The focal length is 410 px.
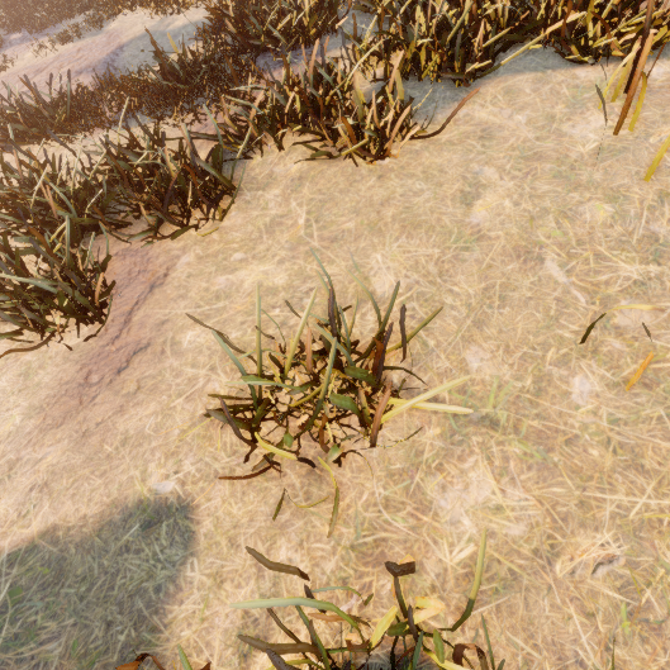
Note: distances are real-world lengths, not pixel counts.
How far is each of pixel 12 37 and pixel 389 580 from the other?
68.2ft

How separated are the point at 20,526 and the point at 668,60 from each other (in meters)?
9.58

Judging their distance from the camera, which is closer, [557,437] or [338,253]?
[557,437]

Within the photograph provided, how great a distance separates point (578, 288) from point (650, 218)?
1.23 metres

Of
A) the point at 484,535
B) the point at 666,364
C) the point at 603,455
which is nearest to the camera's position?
the point at 484,535

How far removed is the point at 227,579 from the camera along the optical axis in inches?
130

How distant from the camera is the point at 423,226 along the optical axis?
5064 mm

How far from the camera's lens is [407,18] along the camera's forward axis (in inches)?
272

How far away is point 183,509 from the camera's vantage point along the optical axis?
12.1 ft

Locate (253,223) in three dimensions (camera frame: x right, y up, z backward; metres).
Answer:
(-1.20, 1.64, -5.77)

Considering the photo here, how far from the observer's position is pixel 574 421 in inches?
141

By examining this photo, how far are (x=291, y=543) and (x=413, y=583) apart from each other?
3.18ft

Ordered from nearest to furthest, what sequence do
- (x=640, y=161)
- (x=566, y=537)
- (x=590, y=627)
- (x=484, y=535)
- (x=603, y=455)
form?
(x=484, y=535)
(x=590, y=627)
(x=566, y=537)
(x=603, y=455)
(x=640, y=161)

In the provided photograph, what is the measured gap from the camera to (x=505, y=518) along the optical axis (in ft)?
10.8

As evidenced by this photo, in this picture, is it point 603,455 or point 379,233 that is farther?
point 379,233

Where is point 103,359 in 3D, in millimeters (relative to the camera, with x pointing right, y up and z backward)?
(-2867, -287, -4897)

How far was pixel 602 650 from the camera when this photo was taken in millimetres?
2801

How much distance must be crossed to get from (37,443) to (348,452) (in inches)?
132

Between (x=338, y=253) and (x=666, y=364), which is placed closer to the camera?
(x=666, y=364)

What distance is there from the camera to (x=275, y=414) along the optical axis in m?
3.80

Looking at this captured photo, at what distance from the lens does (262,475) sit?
3758 millimetres

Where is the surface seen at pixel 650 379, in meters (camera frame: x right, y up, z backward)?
(2.70, -0.37, -3.65)

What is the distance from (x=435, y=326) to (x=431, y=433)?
1154mm
